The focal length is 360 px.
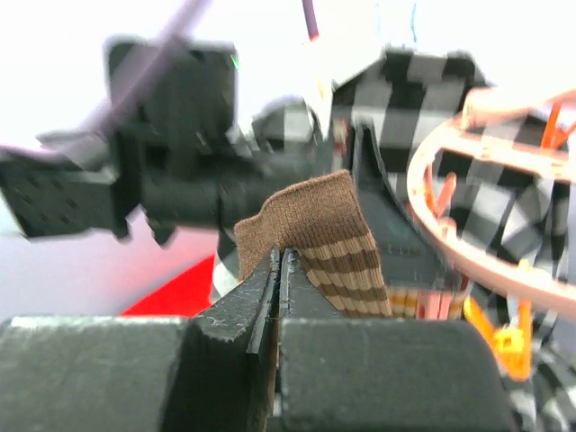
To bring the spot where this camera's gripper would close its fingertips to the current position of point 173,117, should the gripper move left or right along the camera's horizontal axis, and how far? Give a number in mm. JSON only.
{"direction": "left", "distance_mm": 60}

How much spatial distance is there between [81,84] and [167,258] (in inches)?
15.02

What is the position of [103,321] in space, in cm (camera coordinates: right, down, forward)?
(-1.9, 1.0, 3.4)

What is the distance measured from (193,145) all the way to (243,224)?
73mm

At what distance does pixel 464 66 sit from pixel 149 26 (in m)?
0.498

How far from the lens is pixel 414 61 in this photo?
372 millimetres

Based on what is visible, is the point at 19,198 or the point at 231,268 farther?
the point at 231,268

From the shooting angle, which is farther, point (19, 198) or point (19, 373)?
point (19, 198)

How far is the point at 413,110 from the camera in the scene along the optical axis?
1.343ft

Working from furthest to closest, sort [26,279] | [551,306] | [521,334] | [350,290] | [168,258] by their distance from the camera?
1. [168,258]
2. [26,279]
3. [521,334]
4. [551,306]
5. [350,290]

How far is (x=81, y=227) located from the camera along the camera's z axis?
0.218 meters

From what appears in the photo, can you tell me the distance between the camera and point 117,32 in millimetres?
562

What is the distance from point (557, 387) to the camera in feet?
1.573

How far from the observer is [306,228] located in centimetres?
14.1

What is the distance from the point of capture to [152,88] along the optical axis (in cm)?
18.7

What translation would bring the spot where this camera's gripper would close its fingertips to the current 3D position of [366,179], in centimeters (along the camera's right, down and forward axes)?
(5.0, -4.0, 6.9)

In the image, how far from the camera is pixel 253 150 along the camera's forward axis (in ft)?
0.765

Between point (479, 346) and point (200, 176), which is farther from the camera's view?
point (200, 176)

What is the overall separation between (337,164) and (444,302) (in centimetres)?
11.3

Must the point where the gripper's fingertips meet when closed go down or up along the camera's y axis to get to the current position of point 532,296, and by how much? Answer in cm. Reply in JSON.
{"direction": "down", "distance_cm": 2.4}

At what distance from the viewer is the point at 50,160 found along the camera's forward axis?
0.203 metres

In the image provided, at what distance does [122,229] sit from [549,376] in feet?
1.906

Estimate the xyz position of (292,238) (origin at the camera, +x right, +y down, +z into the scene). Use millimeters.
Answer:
(-1, 10, 142)

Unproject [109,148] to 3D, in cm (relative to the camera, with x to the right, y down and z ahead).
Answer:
(-10.8, -3.9, 20.6)

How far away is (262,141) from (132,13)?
13.66 inches

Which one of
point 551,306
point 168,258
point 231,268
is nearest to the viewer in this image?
point 551,306

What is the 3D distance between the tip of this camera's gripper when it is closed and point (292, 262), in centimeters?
2.4
